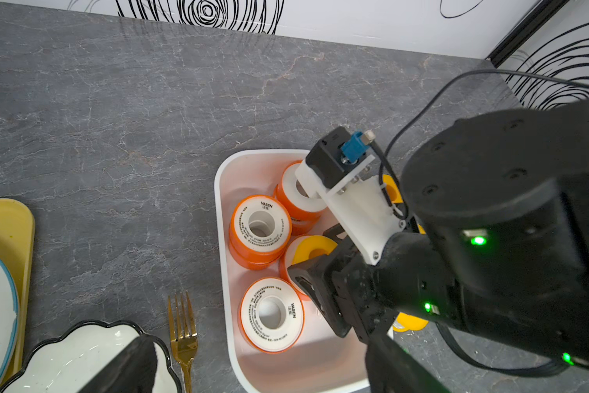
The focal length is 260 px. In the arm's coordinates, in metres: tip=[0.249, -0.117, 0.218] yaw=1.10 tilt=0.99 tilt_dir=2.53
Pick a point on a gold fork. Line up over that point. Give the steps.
Gold fork: at (183, 334)
Going straight down, the gripper lands at: (217, 349)
Error right in the picture ~ -0.038 m
Error up in the picture ~ 0.013 m
Picture right, in the arm's axes = (cos(yaw), sin(yaw)) = (cos(1.10), sin(1.10)) = (0.454, 0.891)
Picture up, in the arm's axes = (-sin(yaw), cos(yaw)) = (-0.891, 0.454)
Move = error right * picture right + error up * picture up = -0.038 * (0.454, 0.891) + 0.013 * (-0.891, 0.454) = (-0.029, -0.028) m
Goal = tip + move = (0.249, -0.117) + (-0.029, -0.028) = (0.220, -0.145) m
Length of the move = sqrt((-0.029)**2 + (-0.028)**2) = 0.040 m
Lined up before moving (within 0.02 m)? 0.040 >= 0.02, so no
